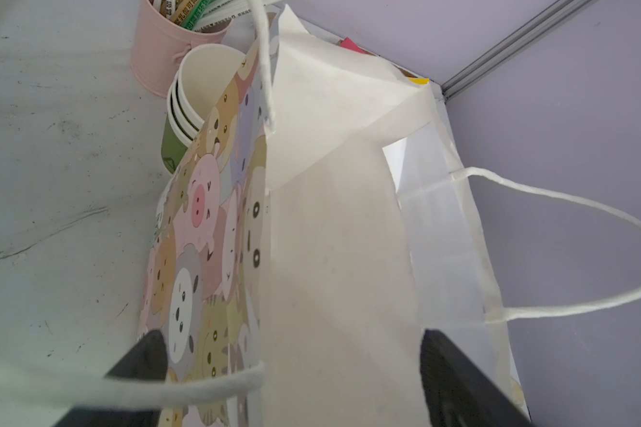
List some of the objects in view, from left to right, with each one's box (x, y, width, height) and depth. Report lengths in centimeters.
paper cup: [161, 102, 31, 71]; 31.1 cm
paper cup: [176, 44, 69, 84]; 29.6 cm

